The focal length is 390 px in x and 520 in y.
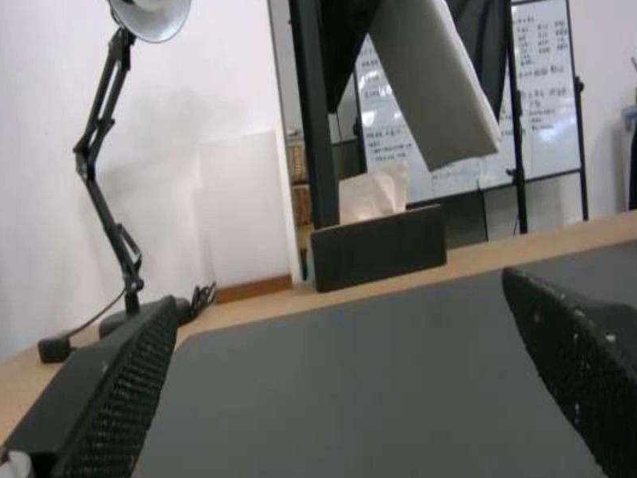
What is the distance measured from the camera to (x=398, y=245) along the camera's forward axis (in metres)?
0.673

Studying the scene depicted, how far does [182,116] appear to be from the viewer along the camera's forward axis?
0.796 metres

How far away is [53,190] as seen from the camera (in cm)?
79.2

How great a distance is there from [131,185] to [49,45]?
255mm

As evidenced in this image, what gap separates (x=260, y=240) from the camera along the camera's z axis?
0.811 metres

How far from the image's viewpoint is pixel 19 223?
0.791 meters

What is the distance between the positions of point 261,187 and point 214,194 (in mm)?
97

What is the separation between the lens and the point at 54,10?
757mm

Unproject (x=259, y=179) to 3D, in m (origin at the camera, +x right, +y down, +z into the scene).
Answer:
(-0.122, -0.092, 0.814)

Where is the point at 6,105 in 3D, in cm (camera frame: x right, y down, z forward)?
(-62.6, -20.1, 76.5)

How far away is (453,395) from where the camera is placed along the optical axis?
260 millimetres

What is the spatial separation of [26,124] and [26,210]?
0.131 m

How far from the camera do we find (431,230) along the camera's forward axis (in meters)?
0.678

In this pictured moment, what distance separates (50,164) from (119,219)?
16.4 centimetres

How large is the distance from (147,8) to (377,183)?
427mm

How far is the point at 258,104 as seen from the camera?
0.808 meters

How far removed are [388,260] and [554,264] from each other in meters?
0.240

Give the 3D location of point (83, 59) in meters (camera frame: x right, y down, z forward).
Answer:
(-0.468, -0.267, 0.767)
